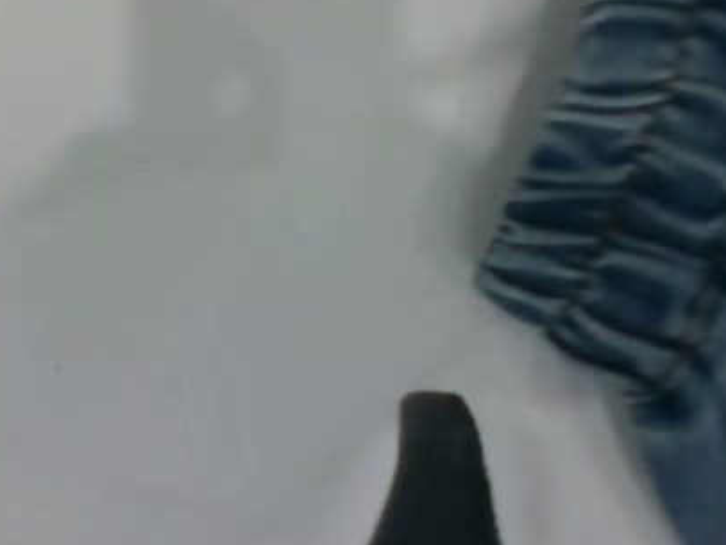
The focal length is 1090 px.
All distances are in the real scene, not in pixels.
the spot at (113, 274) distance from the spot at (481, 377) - 7.6 cm.
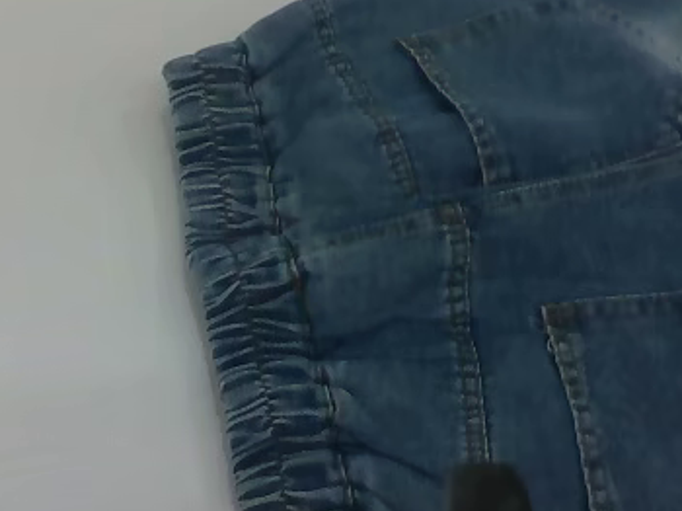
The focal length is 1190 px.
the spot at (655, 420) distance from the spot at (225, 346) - 17.3 cm.
